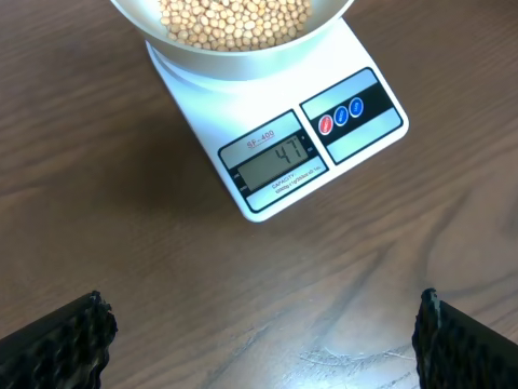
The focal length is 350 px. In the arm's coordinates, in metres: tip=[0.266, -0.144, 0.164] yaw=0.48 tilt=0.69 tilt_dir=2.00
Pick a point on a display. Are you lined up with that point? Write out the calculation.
Display: pixel (281, 159)
Spot straight below the gripper: (255, 293)
Error right in the image ≈ 0.017 m
Error up in the image ≈ 0.100 m
Image right, in the arm's axes = (cos(yaw), sin(yaw)) = (cos(0.48), sin(0.48)) = (0.887, 0.462)
Image up, in the arm's axes = (-sin(yaw), cos(yaw)) = (-0.462, 0.887)
Move = error right · image right + error up · image up = 0.017 · (0.887, 0.462) + 0.100 · (-0.462, 0.887) = (-0.031, 0.097) m
New position = tip + move = (0.266, -0.144) + (-0.031, 0.097) = (0.235, -0.047) m
Distance to move = √((-0.031)² + 0.097²) = 0.102 m
Lined up (within 0.02 m)? 0.102 ≥ 0.02, so no
